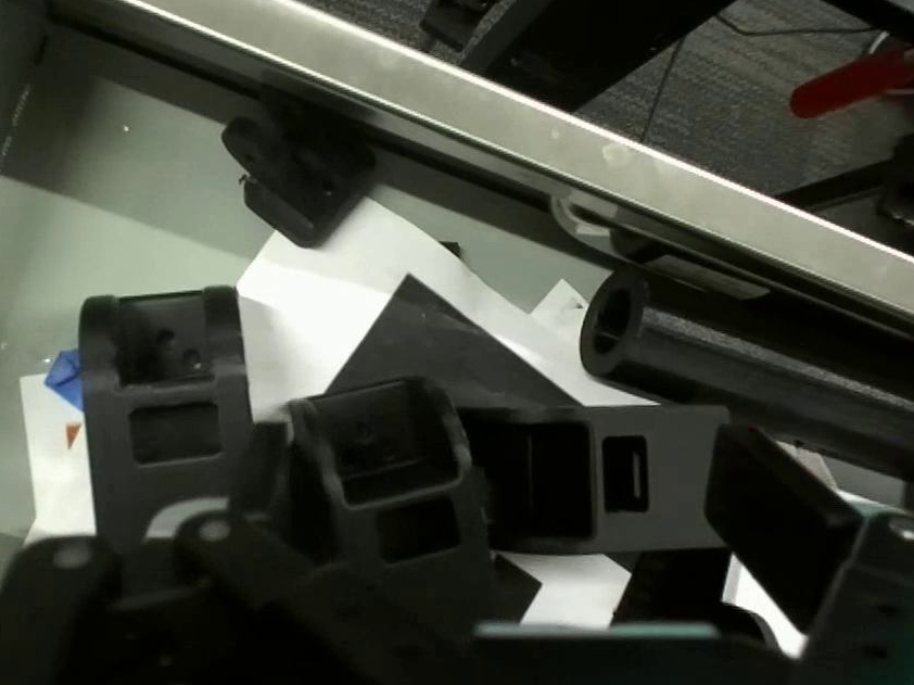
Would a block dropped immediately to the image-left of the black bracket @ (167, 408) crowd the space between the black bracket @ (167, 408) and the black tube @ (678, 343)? no
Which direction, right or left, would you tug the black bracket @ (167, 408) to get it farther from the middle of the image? left
